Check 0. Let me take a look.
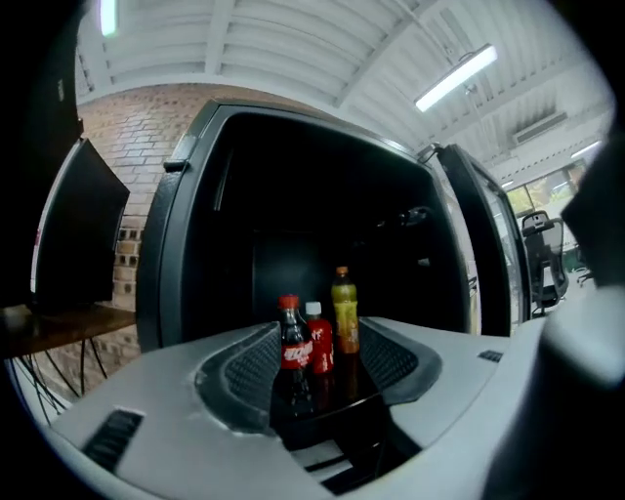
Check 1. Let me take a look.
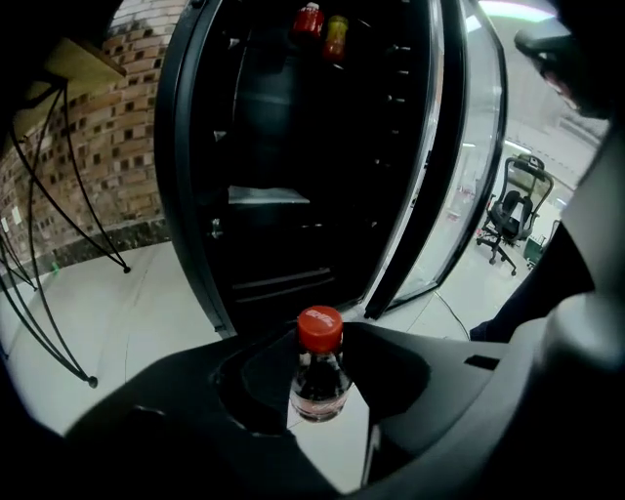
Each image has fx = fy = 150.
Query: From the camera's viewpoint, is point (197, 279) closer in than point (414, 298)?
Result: Yes.
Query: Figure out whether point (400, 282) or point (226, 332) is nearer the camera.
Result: Point (226, 332).
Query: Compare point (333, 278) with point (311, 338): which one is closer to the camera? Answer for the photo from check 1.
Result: Point (311, 338).
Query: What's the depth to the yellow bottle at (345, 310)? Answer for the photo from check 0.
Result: 32 centimeters.
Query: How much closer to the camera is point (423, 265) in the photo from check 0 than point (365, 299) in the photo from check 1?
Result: 19 centimeters.
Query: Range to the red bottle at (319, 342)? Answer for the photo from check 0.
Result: 24 centimeters.
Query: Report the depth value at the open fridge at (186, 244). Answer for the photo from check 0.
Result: 8 centimeters.
